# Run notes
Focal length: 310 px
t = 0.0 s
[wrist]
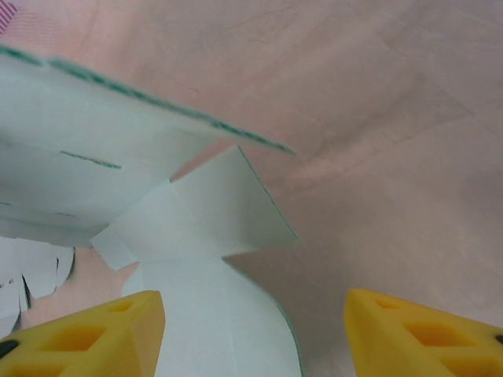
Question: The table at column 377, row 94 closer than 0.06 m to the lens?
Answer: no

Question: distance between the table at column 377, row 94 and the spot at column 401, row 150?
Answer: 0.029 m

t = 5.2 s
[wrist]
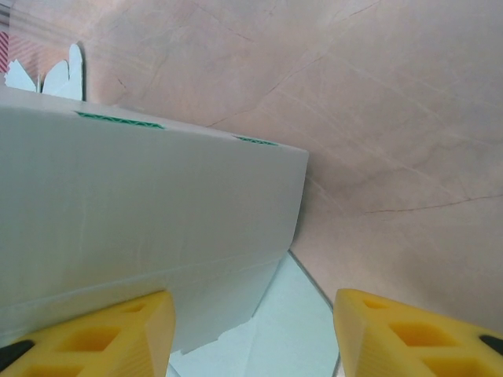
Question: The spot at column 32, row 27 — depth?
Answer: 0.476 m

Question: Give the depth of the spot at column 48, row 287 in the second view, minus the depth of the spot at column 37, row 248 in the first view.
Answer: -0.314 m

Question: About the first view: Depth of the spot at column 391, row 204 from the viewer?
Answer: 0.137 m

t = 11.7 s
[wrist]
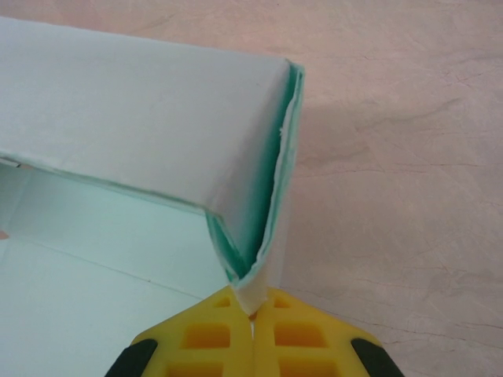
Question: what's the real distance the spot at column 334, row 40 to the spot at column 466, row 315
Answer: 0.281 m

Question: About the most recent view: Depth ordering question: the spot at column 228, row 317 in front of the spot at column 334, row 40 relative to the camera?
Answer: yes

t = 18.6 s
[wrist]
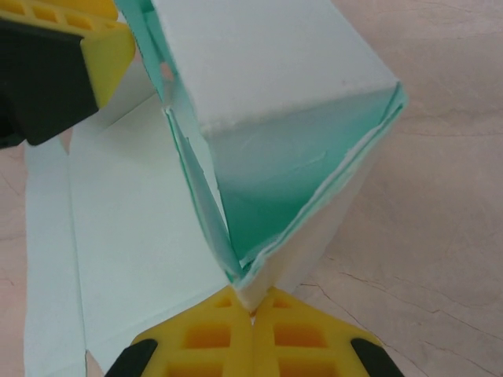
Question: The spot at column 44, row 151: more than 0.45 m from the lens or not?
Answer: no

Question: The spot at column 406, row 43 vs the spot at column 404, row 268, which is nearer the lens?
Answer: the spot at column 404, row 268

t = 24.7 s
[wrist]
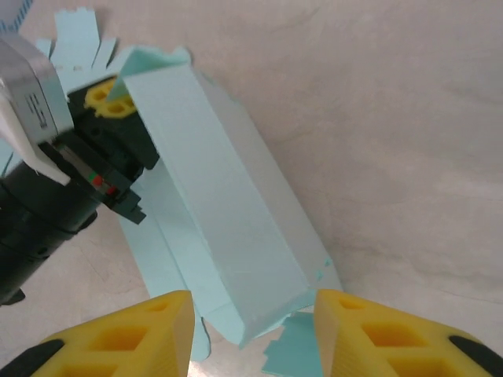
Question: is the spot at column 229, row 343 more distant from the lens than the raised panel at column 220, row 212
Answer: yes

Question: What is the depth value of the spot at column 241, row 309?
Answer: 0.142 m

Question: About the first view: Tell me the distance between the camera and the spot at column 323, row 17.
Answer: 0.158 m

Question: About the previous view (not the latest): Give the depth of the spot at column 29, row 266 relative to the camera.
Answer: 0.250 m

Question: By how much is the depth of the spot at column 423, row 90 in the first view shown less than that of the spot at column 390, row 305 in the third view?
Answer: 0.070 m

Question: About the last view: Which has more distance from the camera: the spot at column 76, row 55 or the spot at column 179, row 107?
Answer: the spot at column 76, row 55

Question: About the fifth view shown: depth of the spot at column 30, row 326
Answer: 0.372 m

